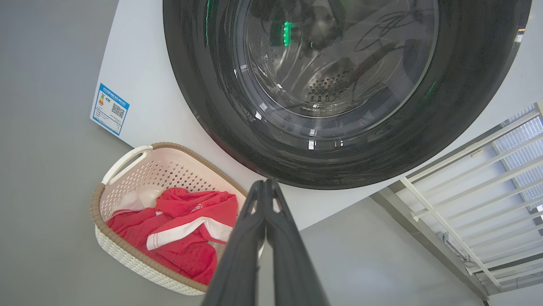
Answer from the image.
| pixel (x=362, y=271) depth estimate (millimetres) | 801 |
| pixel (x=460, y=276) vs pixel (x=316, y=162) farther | pixel (x=460, y=276) |
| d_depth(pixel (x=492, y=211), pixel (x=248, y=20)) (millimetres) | 921 |
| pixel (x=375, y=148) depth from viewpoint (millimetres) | 342 |
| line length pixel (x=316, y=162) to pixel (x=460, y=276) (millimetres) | 1909 |
